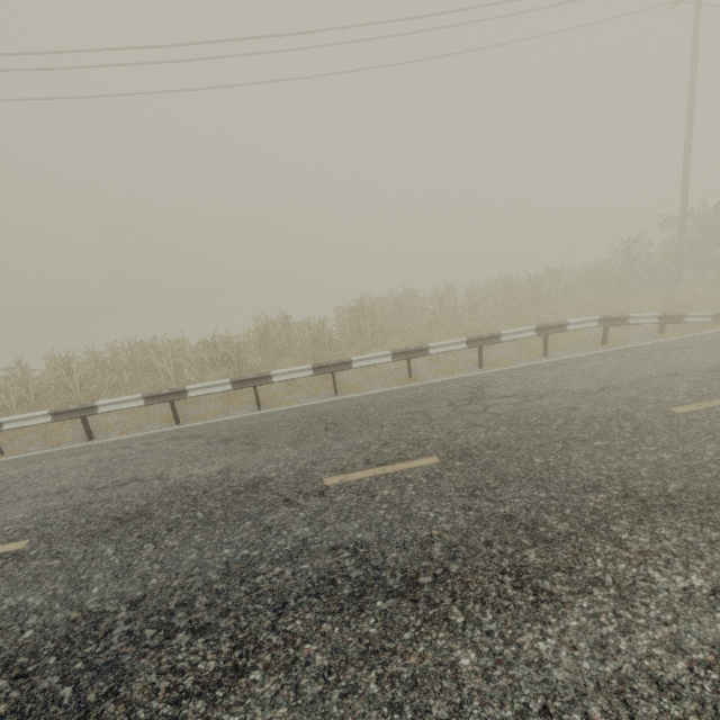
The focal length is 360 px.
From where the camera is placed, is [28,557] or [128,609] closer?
[128,609]

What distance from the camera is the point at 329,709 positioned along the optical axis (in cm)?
270

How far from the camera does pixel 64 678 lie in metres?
3.14

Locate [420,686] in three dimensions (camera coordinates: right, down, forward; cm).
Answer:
(46, 251, 276)

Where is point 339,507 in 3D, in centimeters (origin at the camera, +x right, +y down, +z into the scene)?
(-28, 196, 477)

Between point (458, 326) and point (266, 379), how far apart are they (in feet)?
25.3

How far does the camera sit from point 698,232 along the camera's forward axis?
15.7 meters

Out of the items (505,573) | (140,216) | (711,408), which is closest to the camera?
(505,573)

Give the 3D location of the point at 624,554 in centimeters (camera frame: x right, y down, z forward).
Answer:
(265, 194, 360)

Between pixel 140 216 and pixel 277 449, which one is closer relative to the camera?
pixel 277 449

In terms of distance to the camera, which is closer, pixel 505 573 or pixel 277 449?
pixel 505 573

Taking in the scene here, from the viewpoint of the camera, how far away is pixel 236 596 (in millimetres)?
3688

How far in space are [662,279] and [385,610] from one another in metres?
19.8

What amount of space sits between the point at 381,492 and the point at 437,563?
133 centimetres

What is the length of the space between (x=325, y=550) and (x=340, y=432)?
2890 millimetres

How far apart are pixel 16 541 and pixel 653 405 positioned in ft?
33.0

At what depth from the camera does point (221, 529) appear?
15.3 feet

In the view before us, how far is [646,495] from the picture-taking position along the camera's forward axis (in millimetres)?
4277

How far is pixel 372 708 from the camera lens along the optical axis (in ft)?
8.77

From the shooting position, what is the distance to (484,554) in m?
3.80

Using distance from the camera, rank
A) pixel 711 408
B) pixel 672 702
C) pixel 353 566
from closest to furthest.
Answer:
pixel 672 702
pixel 353 566
pixel 711 408
